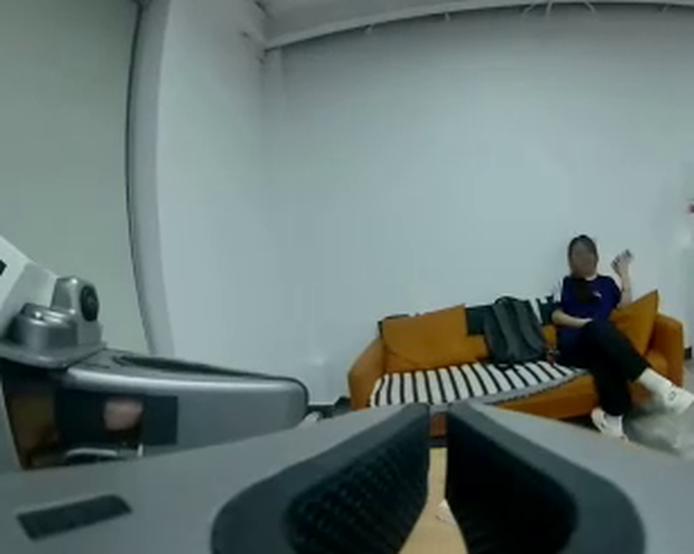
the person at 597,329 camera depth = 4 ft
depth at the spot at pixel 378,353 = 6 ft
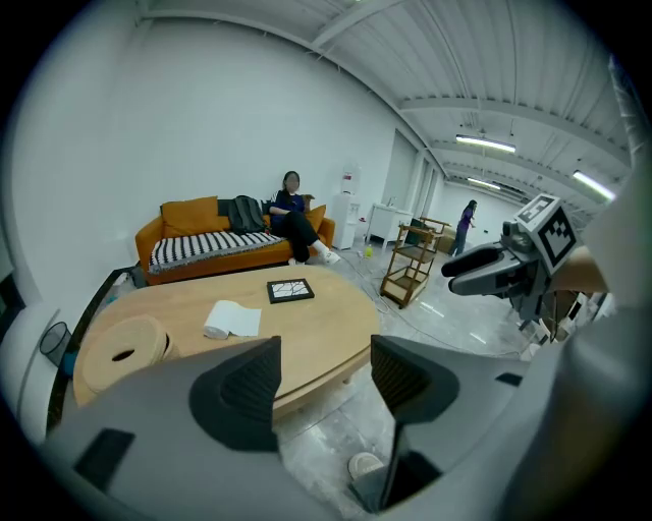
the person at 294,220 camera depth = 4 ft
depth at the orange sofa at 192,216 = 3 ft
